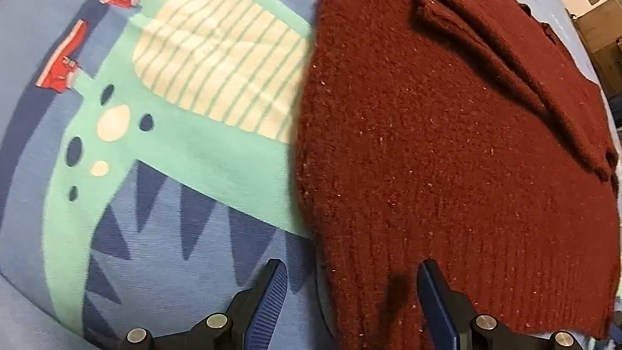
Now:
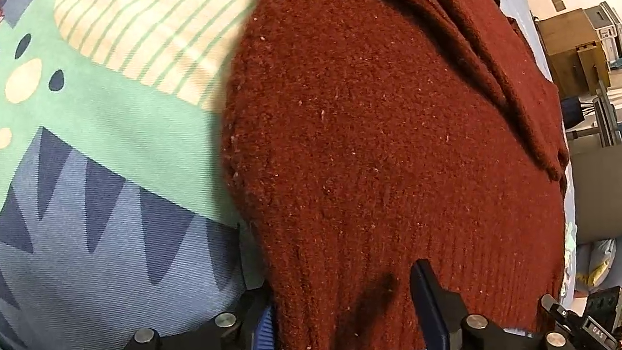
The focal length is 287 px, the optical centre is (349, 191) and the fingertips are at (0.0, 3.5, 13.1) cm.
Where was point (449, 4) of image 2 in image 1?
[480, 26]
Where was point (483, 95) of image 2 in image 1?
[523, 107]
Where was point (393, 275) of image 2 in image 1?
[450, 275]
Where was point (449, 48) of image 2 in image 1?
[485, 68]
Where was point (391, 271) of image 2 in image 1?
[448, 271]
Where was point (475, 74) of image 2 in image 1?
[512, 89]
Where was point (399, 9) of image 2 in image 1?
[436, 39]
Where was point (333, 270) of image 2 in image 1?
[398, 272]
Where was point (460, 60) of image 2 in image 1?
[497, 78]
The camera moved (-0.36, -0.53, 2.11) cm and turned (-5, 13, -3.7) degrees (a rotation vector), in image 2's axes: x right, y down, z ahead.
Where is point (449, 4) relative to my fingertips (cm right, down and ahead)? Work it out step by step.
Same point in image 1: (480, 26)
Lens distortion: too large to triangulate
Depth ~ 16.5 cm
Right of the camera ~ 7.2 cm
Down from the camera ~ -13.4 cm
Offset = (right, down, depth) - fingertips = (7.2, -13.4, 16.5) - (0.0, 3.5, 13.1) = (7.2, -16.9, 3.4) cm
Would the fingertips close on that exact spot? no
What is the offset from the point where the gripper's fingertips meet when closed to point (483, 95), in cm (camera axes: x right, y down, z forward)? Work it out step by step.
Same point in image 1: (523, 107)
Lens distortion: too large to triangulate
Depth ~ 19.9 cm
Right of the camera ~ 10.5 cm
Down from the camera ~ -7.5 cm
Offset = (right, down, depth) - fingertips = (10.5, -7.5, 19.9) - (0.0, 3.5, 13.1) = (10.5, -11.0, 6.8) cm
Would the fingertips close on that exact spot? no
